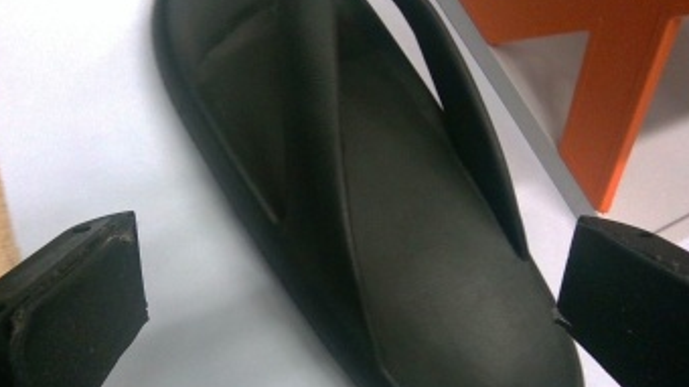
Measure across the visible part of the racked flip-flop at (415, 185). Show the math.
Real size ≈ 10.7 cm
Edges: (271, 265), (496, 142)
Size in pixels = √((496 − 271)² + (265 − 142)²) = 256 px
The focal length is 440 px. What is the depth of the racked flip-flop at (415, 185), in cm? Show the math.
Distance from the camera = focal length × real size ÷ size in pixels = 440 × 10.7 ÷ 256 = 18.4 cm
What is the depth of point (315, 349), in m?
0.18
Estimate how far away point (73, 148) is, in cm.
19.5
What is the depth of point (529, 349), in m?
0.17
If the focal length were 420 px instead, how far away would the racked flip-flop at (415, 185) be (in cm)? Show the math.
Distance from the camera = focal length × real size ÷ size in pixels = 420 × 10.7 ÷ 256 = 17.6 cm
